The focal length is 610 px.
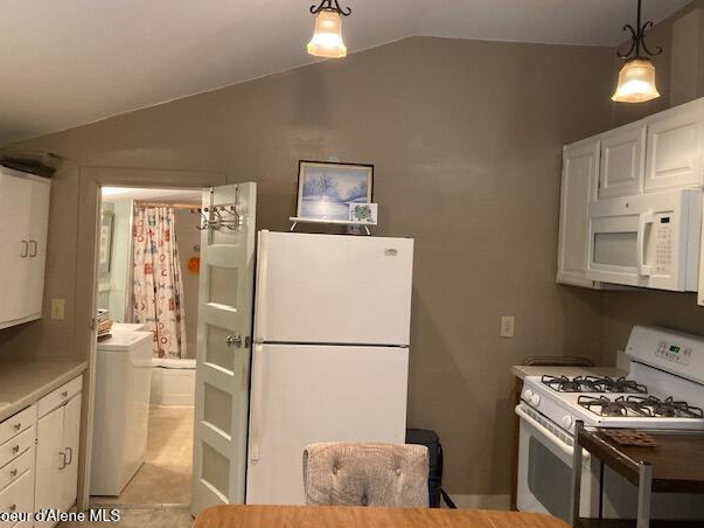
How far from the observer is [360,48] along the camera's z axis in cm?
342

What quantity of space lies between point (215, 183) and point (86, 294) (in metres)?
0.92

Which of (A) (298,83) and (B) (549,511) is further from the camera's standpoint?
(A) (298,83)

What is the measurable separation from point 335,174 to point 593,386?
1689 mm

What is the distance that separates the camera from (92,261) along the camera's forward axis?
3350mm

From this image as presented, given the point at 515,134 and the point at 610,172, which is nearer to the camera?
the point at 610,172

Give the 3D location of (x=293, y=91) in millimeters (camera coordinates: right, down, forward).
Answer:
(-325, -960, 3402)

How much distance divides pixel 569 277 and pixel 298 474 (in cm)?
179

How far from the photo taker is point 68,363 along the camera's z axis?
328 centimetres

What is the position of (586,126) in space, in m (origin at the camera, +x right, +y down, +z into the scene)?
(1.37, -0.80, 3.55)

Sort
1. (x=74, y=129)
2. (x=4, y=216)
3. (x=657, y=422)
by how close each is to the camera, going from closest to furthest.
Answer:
(x=657, y=422) → (x=4, y=216) → (x=74, y=129)

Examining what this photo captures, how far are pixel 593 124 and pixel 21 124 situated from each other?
3.09 meters

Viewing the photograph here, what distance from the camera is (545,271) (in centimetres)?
356

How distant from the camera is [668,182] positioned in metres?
2.47

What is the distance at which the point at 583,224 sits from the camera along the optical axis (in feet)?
10.5

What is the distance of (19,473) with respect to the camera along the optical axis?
2.53 metres

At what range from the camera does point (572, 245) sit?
132 inches

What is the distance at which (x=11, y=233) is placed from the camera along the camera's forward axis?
9.40ft

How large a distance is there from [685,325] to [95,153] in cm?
311

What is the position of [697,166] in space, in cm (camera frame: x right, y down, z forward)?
(130, -37, 228)

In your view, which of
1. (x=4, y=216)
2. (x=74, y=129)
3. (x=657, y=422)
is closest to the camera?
(x=657, y=422)

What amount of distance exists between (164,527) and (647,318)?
9.01 feet

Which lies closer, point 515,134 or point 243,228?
point 243,228
